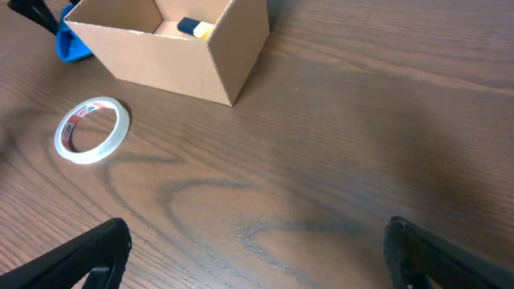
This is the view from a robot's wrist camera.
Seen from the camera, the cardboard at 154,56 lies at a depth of 28.3 cm.
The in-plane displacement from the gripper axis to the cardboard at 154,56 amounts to 11.1 cm left and 4.0 cm up.
